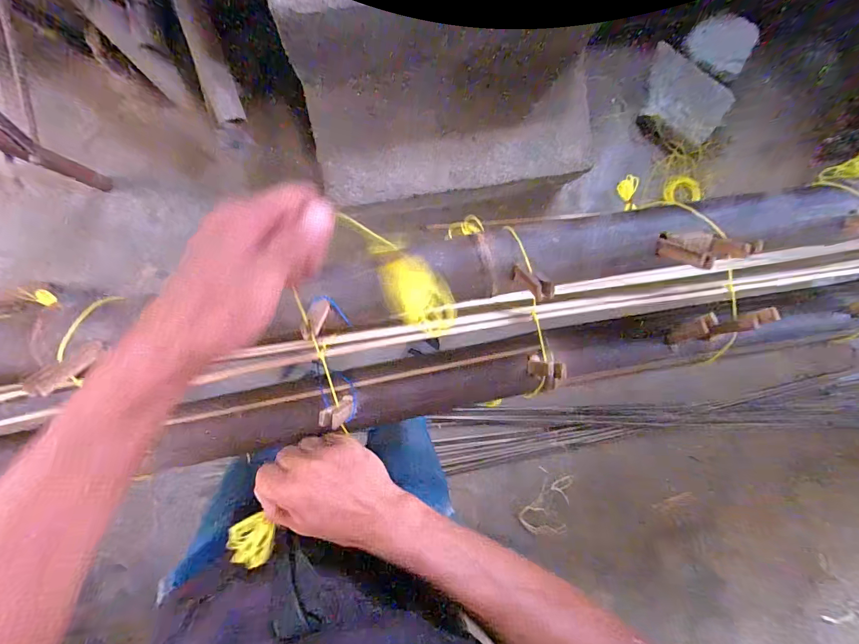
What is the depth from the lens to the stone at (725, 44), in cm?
112.5
